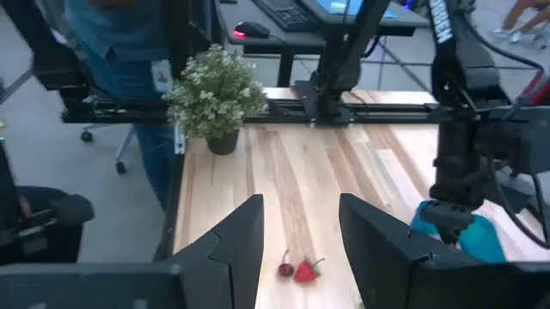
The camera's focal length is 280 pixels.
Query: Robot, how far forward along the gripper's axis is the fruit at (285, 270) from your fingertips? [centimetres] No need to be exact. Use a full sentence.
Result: Depth-wise, along the approach, the fruit at (285, 270) lies in front of the fingers by 24 centimetres.
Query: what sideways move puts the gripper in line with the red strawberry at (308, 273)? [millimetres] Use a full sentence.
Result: The lateral shift required before the jaws line up with the red strawberry at (308, 273) is 38 millimetres to the right.
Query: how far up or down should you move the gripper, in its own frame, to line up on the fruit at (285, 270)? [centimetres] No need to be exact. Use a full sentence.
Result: The up/down offset of the fruit at (285, 270) from the tool axis, in the end effector's frame, is 26 centimetres down.
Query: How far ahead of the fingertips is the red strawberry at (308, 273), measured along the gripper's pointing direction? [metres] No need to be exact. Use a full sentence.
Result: Projected onto the approach axis, the distance from the fingertips to the red strawberry at (308, 273) comes to 0.24 metres.
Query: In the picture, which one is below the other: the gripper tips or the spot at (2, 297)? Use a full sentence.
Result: The spot at (2, 297) appears below the gripper tips in the picture.
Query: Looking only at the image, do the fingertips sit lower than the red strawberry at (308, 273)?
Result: No.
